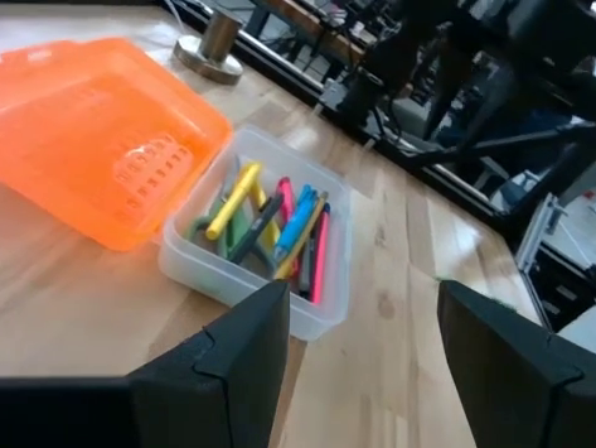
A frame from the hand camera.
In this picture, the box @ 194,266 is left of the gripper or right? left
For the lid, give the up-or-down offset from the gripper's boresight in the wrist image. [cm] 3.0 cm up
Can you see if the blue pen @ 292,229 is left of the fingertips? yes
